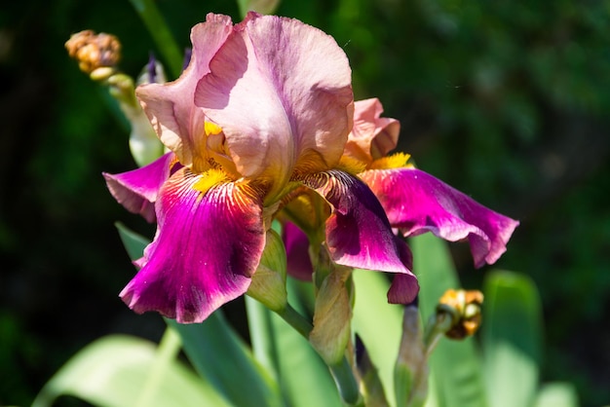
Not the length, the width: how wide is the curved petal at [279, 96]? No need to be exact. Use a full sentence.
In reality, the curved petal at [279, 96] is 0.06 m wide.

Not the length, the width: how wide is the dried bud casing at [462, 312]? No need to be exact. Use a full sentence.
In reality, the dried bud casing at [462, 312] is 0.02 m wide.

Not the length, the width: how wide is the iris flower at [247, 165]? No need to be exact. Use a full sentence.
In reality, the iris flower at [247, 165] is 0.11 m wide.

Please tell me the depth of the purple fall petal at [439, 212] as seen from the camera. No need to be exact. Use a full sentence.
Along the camera's viewing axis, the purple fall petal at [439, 212] is 0.46 m out.

